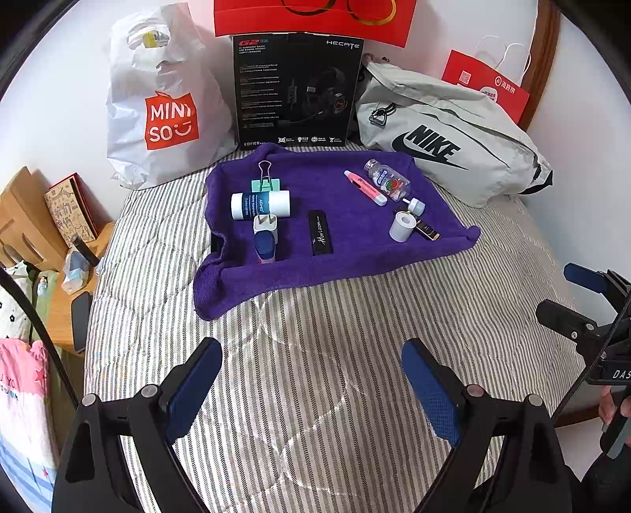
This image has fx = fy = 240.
[INFO] shallower of the grey Nike bag at (450, 138) and the white plug at (266, 225): The white plug
[INFO] shallower of the white Miniso bag at (165, 103) and the black headset box at (296, 91): The white Miniso bag
[INFO] shallower of pixel (364, 351) and the black Horizon case at (319, 232): Pixel (364, 351)
[INFO] shallower of the green binder clip at (265, 182) and the purple towel at (315, 272): The purple towel
[INFO] shallower of the pink marker at (364, 188) and the white roll at (402, 225): The white roll
[INFO] pixel (445, 302)-pixel (374, 204) closer to camera: Pixel (445, 302)
[INFO] viewer distance to pixel (156, 278): 10.4 inches
[INFO] closer: pixel (274, 341) or pixel (187, 154): Pixel (274, 341)
